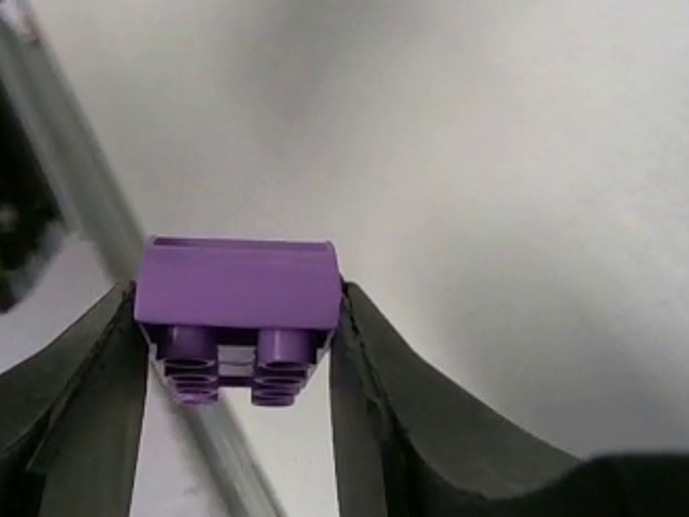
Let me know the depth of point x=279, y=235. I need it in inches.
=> 14.2
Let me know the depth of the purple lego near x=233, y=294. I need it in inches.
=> 5.0
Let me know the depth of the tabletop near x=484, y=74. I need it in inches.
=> 11.4
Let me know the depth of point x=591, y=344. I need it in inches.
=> 10.7
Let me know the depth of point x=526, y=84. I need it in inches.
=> 11.0
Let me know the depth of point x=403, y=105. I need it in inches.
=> 12.3
